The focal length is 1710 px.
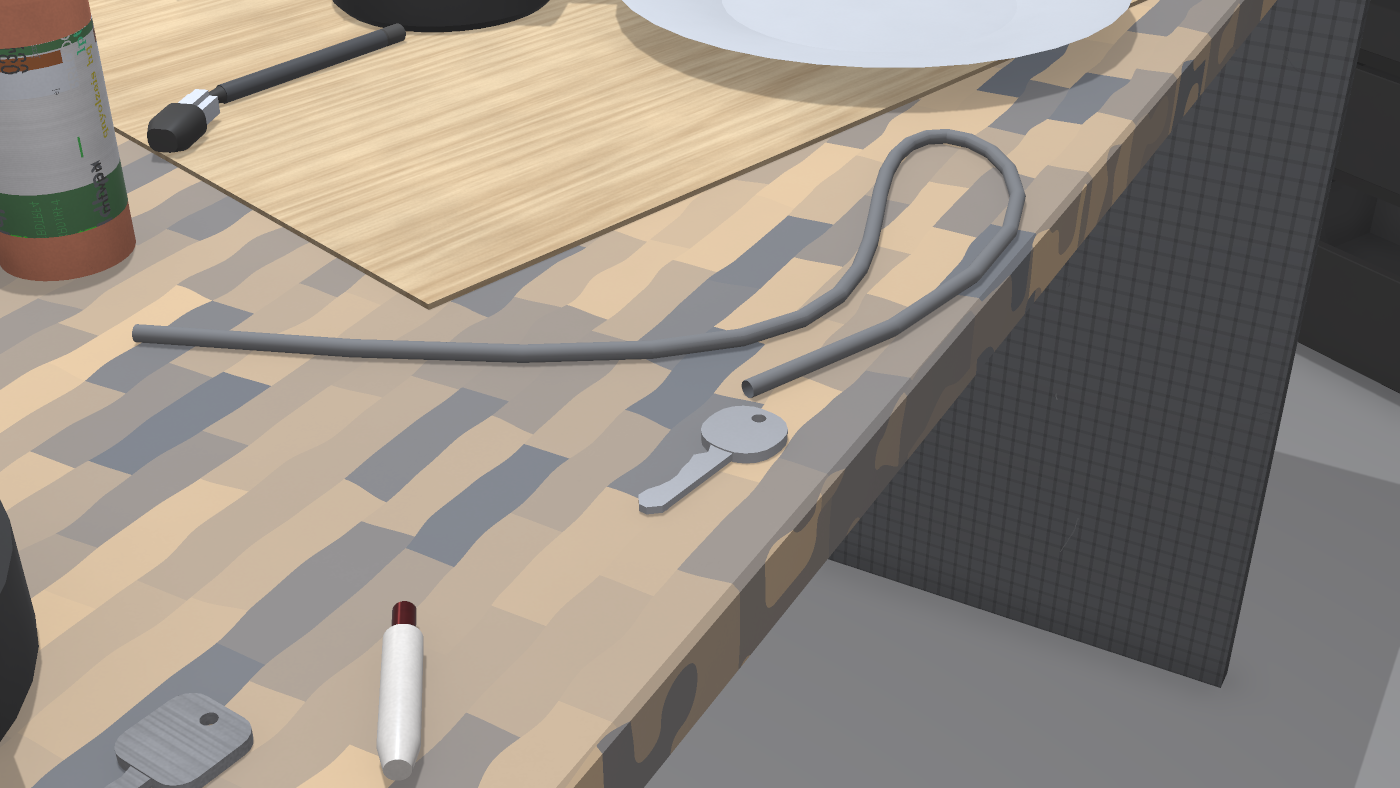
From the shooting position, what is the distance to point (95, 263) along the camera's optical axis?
53.5 centimetres

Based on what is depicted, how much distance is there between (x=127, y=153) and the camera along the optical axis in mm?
614

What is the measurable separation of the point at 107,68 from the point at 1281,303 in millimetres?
788

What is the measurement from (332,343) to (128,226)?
10.2 cm

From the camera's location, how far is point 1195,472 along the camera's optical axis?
1247 mm

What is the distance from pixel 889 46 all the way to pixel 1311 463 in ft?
3.429

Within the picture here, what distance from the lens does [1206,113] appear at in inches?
43.94

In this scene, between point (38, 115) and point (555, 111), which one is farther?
point (555, 111)

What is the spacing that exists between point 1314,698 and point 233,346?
1051 millimetres

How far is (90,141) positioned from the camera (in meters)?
0.519

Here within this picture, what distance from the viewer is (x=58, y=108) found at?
507mm

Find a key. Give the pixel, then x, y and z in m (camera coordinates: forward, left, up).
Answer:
[723,447], at (0.448, -0.006, -0.014)

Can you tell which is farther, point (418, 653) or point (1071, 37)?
point (1071, 37)

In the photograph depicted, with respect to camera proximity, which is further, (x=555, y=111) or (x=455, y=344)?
(x=555, y=111)

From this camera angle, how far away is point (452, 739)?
36.0cm

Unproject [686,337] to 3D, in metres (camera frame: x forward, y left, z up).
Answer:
(0.492, 0.004, 0.016)

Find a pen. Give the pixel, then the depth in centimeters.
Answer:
(308, 64), 66.8 centimeters

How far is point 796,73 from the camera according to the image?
67.3 cm

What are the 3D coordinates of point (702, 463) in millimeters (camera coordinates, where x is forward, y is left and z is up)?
(442, -1, -18)
